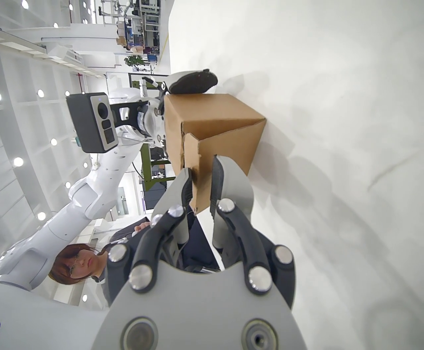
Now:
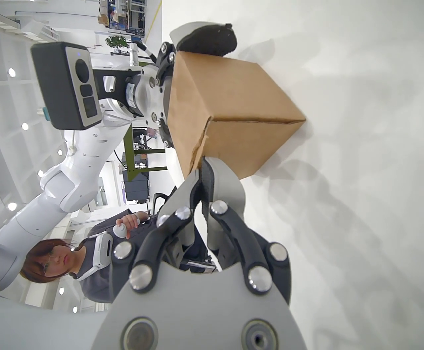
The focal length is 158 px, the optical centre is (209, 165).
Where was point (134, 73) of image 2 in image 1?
[144, 103]
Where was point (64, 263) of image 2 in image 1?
[88, 266]
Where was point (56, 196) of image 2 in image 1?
[82, 205]
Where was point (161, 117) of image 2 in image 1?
[163, 138]
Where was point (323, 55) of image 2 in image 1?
[273, 90]
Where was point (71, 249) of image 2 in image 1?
[95, 253]
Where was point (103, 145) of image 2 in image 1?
[121, 160]
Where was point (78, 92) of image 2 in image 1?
[100, 126]
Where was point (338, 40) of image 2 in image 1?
[281, 79]
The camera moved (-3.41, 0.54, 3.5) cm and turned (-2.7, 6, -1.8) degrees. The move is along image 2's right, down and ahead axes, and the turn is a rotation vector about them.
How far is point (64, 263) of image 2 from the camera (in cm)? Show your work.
Match in image 1: (88, 266)
Lens distortion: too large to triangulate
Estimated depth ≈ 62.3 cm
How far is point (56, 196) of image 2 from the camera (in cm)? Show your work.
Match in image 1: (82, 205)
Lens distortion: too large to triangulate
Estimated depth ≈ 33.6 cm
